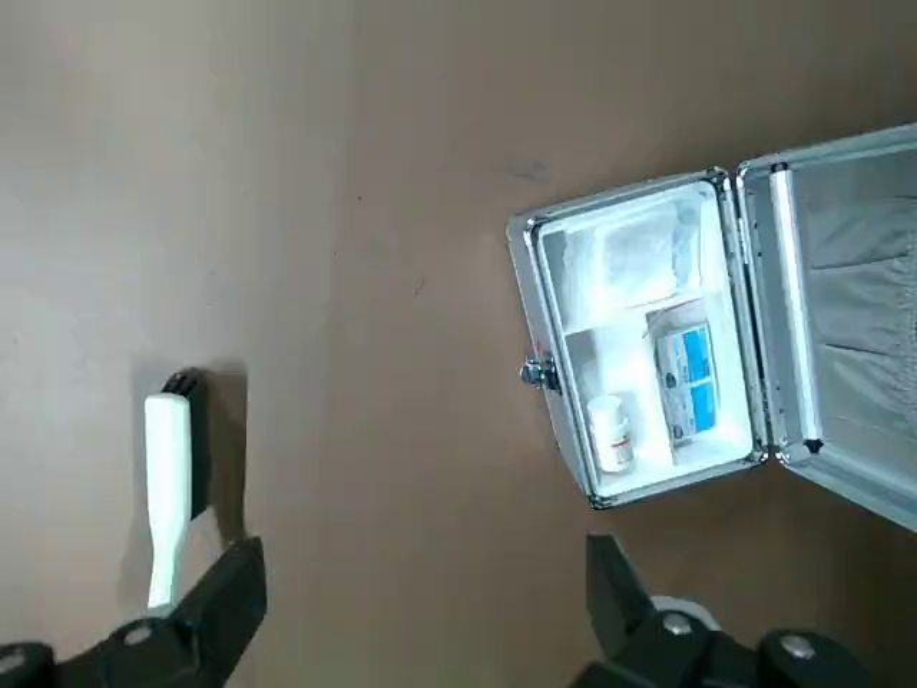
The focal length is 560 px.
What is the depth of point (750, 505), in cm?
61.0
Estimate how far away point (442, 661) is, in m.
0.63
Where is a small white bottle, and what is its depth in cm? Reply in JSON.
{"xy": [609, 423], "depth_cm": 46.4}
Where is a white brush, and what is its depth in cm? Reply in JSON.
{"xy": [166, 412], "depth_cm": 49.1}
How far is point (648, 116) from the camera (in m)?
0.51
